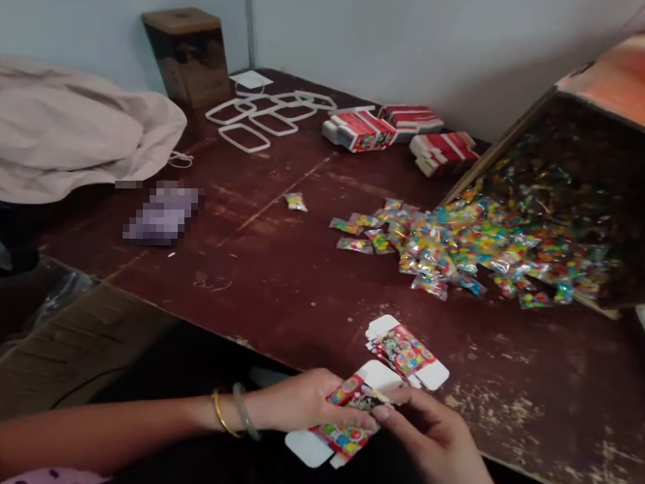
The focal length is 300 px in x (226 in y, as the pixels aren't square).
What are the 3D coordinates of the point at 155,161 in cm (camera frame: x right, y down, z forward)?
(-30.3, -19.2, 57.2)

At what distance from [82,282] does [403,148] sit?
0.837 meters

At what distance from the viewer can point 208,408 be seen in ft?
0.816

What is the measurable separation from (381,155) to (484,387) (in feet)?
2.160

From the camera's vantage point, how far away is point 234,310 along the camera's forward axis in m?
0.427

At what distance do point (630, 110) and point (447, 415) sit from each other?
46.3 centimetres

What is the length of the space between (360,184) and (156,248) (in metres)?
0.432

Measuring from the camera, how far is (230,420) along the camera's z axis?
0.794ft

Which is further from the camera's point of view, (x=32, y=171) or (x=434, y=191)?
(x=434, y=191)

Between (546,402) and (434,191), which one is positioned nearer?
(546,402)

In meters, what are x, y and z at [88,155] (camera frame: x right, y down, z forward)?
(-0.359, -0.174, 0.487)

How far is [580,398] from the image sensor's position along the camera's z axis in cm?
40.9

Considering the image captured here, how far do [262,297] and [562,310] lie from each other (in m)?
0.521

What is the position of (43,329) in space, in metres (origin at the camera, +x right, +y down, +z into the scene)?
(-0.530, 0.222, 0.552)

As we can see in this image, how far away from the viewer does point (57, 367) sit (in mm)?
599

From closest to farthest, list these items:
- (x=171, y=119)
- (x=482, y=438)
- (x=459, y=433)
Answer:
(x=459, y=433), (x=482, y=438), (x=171, y=119)

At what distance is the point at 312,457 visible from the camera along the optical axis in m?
0.251

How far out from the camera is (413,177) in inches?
28.10

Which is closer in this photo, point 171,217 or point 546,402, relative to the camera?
point 546,402

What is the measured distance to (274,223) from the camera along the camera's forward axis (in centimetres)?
55.9

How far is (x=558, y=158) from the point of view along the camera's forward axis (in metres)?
0.629

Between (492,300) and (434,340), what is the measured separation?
15.3 cm

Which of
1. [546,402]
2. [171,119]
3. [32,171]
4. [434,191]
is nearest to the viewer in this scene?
[546,402]
